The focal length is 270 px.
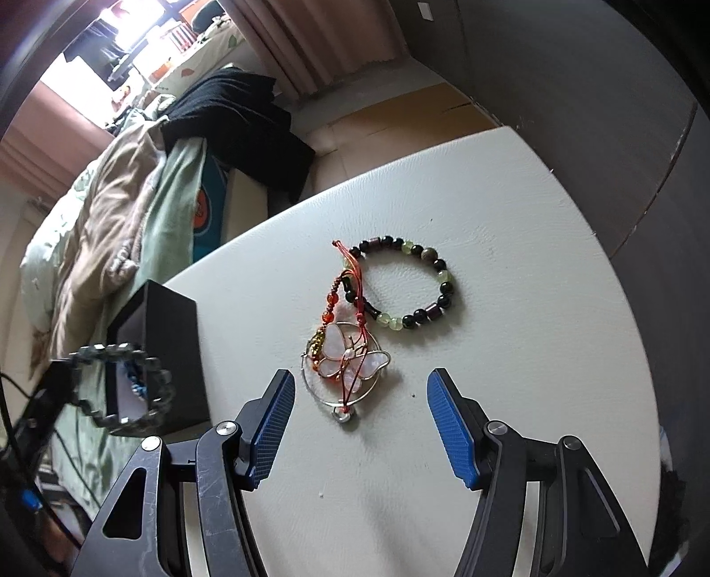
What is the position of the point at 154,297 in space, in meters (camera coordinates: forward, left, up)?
(0.178, 0.168, 0.007)

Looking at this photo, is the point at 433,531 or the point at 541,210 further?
the point at 541,210

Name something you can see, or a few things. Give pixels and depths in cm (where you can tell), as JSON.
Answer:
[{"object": "box", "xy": [171, 355], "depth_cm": 17.5}, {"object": "white table", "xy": [533, 311], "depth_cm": 12.5}, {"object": "bracelet", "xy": [120, 386]}, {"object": "red cord", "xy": [361, 318]}]

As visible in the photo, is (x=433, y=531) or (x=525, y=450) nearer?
(x=525, y=450)

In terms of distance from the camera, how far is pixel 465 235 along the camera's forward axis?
153mm

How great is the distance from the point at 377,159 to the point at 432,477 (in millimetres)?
904

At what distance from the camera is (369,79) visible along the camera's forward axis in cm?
103.5

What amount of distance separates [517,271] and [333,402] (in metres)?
0.130

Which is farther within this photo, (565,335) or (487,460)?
(565,335)

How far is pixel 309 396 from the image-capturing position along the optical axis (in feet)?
0.526

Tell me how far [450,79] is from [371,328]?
1.220 metres

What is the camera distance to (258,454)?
0.070 metres

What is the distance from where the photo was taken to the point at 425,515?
0.370ft

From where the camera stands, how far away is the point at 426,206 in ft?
0.556

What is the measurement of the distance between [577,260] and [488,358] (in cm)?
8.0

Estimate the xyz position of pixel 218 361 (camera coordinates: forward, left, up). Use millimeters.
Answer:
(197, 113, -45)

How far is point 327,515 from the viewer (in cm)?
13.0

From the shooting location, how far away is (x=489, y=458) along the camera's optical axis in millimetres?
68
